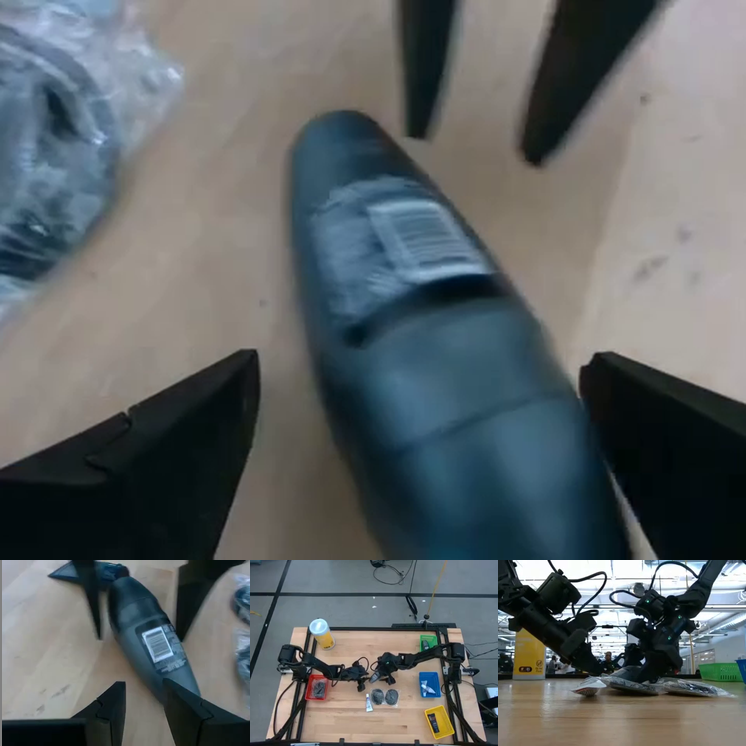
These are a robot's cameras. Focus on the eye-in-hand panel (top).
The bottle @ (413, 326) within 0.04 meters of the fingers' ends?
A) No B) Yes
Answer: B
